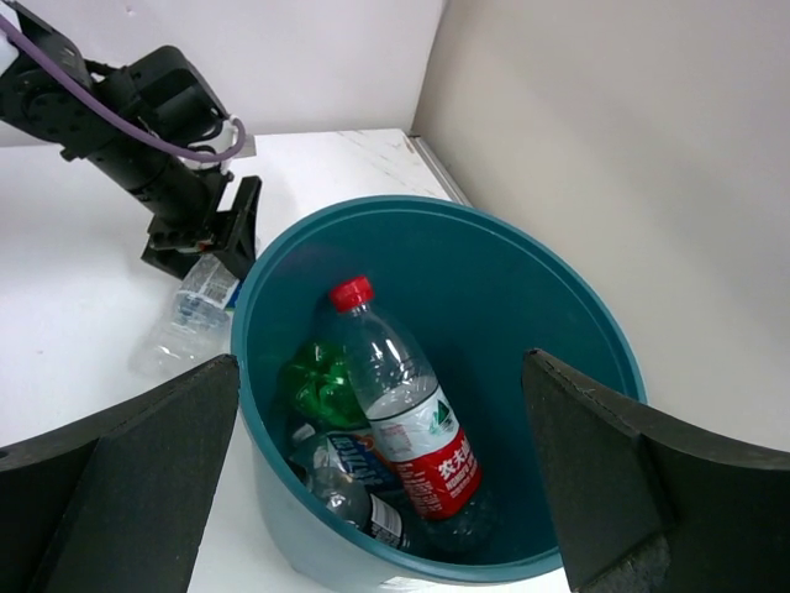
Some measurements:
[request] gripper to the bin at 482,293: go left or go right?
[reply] Hmm, right.
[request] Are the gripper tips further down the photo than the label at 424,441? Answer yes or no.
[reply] No.
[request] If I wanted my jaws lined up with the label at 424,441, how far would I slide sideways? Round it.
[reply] Just about 1 inch right.
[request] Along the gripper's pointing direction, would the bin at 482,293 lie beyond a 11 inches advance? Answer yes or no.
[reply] no
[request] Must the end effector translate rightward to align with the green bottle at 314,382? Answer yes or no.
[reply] no
